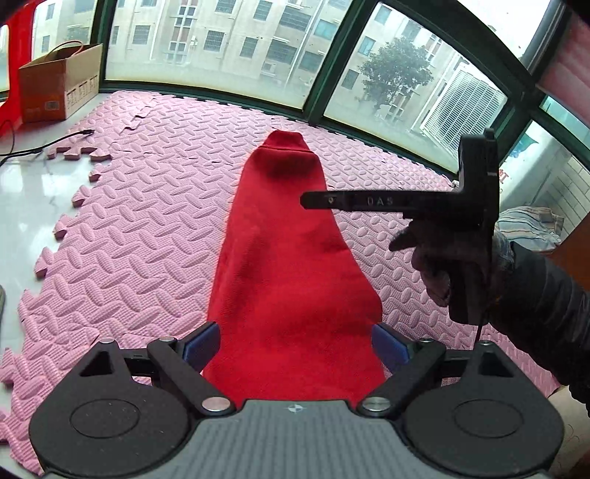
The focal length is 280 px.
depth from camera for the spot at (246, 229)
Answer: 284 mm.
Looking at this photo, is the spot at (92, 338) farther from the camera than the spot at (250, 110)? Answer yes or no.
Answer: No.
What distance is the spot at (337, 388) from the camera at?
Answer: 200 mm.
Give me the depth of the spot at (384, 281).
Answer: 352 mm.
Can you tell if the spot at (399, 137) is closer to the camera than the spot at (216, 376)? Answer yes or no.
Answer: No.
